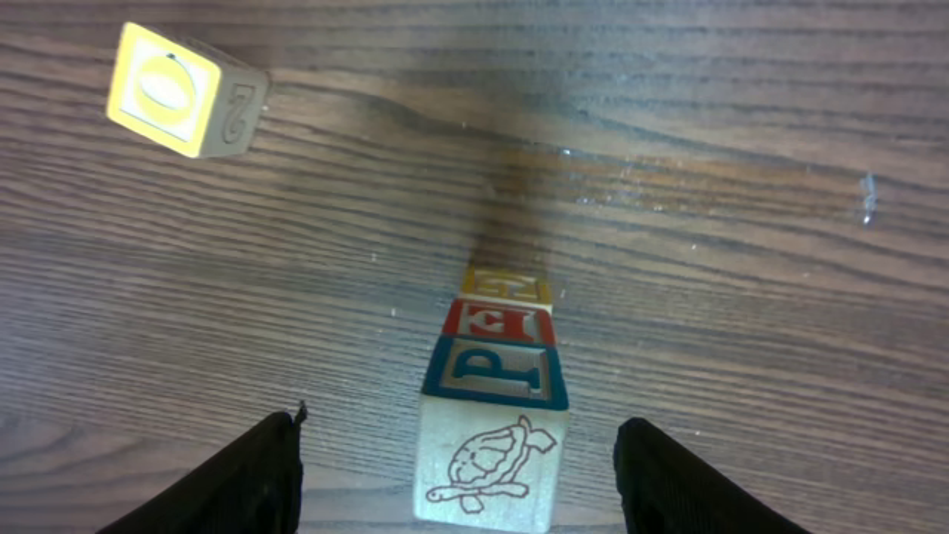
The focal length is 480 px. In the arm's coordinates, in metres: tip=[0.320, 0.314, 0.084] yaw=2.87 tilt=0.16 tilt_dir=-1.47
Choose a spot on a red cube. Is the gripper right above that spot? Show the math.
Red cube: at (501, 321)
Spot straight below the gripper: (469, 441)
Offset right in the image ≈ 0.006 m
Offset up in the image ≈ 0.008 m
Image right, in the arm's axes = (cos(yaw), sin(yaw)) = (cos(2.87), sin(2.87)) = (-0.963, 0.268)
Image up, in the arm's axes = (-sin(yaw), cos(yaw)) = (-0.268, -0.963)
Move = offset right × image right + offset up × image up = 0.006 × (-0.963, 0.268) + 0.008 × (-0.268, -0.963) = (-0.008, -0.006) m
Goal = tip + move = (0.320, 0.314) + (-0.008, -0.006) = (0.312, 0.308) m
Length of the move = √((-0.008)² + (-0.006)²) = 0.010 m
Lined up (within 0.02 m)? 0.010 < 0.02, so yes
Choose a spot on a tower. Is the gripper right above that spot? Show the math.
Tower: at (494, 401)
Spot straight below the gripper: (469, 441)
Offset right in the image ≈ 0.005 m
Offset up in the image ≈ 0.009 m
Image right, in the arm's axes = (cos(yaw), sin(yaw)) = (cos(2.87), sin(2.87)) = (-0.963, 0.268)
Image up, in the arm's axes = (-sin(yaw), cos(yaw)) = (-0.268, -0.963)
Move = offset right × image right + offset up × image up = 0.005 × (-0.963, 0.268) + 0.009 × (-0.268, -0.963) = (-0.007, -0.007) m
Goal = tip + move = (0.320, 0.314) + (-0.007, -0.007) = (0.313, 0.307) m
Length of the move = √((-0.007)² + (-0.007)²) = 0.010 m
Lined up (within 0.02 m)? 0.010 < 0.02, so yes
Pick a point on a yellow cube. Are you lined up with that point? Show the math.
Yellow cube: at (506, 279)
Spot straight below the gripper: (469, 441)
Offset right in the image ≈ 0.007 m
Offset up in the image ≈ 0.008 m
Image right, in the arm's axes = (cos(yaw), sin(yaw)) = (cos(2.87), sin(2.87)) = (-0.963, 0.268)
Image up, in the arm's axes = (-sin(yaw), cos(yaw)) = (-0.268, -0.963)
Move = offset right × image right + offset up × image up = 0.007 × (-0.963, 0.268) + 0.008 × (-0.268, -0.963) = (-0.009, -0.006) m
Goal = tip + move = (0.320, 0.314) + (-0.009, -0.006) = (0.311, 0.308) m
Length of the move = √((-0.009)² + (-0.006)²) = 0.011 m
Lined up (within 0.02 m)? 0.011 < 0.02, so yes
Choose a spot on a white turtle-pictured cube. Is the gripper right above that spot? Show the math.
White turtle-pictured cube: at (494, 473)
Spot straight below the gripper: (469, 441)
Offset right in the image ≈ 0.005 m
Offset up in the image ≈ -0.007 m
Image right, in the arm's axes = (cos(yaw), sin(yaw)) = (cos(2.87), sin(2.87)) = (-0.963, 0.268)
Image up, in the arm's axes = (-sin(yaw), cos(yaw)) = (-0.268, -0.963)
Move = offset right × image right + offset up × image up = 0.005 × (-0.963, 0.268) + (-0.007) × (-0.268, -0.963) = (-0.003, 0.008) m
Goal = tip + move = (0.320, 0.314) + (-0.003, 0.008) = (0.317, 0.322) m
Length of the move = √((-0.003)² + 0.008²) = 0.009 m
Lined up (within 0.02 m)? 0.009 < 0.02, so yes
